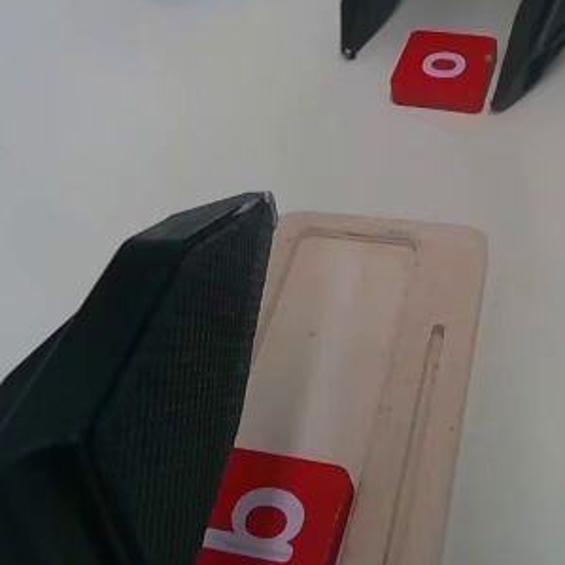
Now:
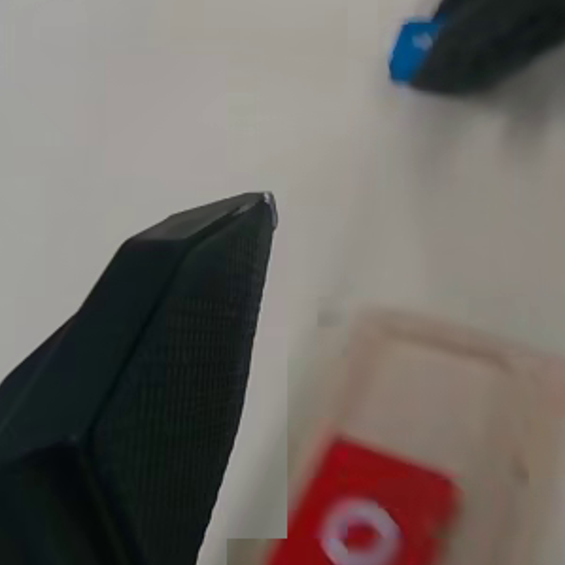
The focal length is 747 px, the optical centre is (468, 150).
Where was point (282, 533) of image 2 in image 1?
hidden
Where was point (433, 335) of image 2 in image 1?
[348, 228]
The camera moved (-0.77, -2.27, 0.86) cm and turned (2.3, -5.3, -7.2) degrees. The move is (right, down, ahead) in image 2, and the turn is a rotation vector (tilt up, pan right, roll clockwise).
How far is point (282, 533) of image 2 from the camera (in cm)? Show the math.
Match in image 1: hidden, so can't triangulate
Estimated depth: about 16.1 cm
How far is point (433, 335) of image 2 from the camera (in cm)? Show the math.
Match in image 1: (348, 228)
Lens distortion: small
With the camera's turn undone = (348, 228) rotated by (-2.3, 5.3, 7.2) degrees = (407, 246)
Shift in y = 246 - 335 = -89 px
Pixels from centre = 246 - 150 = 96 px
Depth = (focal length * move down - pixels from centre * move ahead) / shift = (747 * (-2.27) - 96 * 0.86) / (-89) = (-1695.69 - 82.56) / (-89) = -1778.25 / (-89) = 20.0 cm
